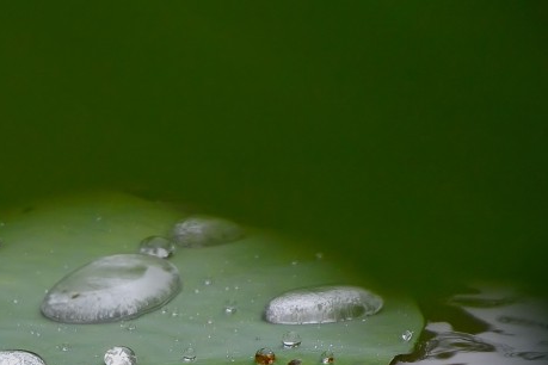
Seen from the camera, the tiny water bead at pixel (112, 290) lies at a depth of 0.169 meters.
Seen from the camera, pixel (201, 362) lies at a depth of 0.159 meters.
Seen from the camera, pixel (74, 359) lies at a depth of 0.160 meters.
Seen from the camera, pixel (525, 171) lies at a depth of 0.213 meters.
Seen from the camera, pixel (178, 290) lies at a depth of 0.173 meters.
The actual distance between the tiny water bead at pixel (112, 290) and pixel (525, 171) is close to 0.076 meters.
